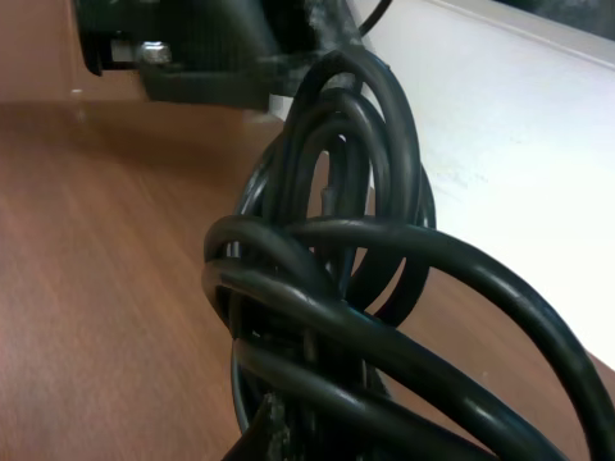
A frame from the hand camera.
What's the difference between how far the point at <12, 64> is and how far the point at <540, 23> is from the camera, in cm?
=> 23.5 cm
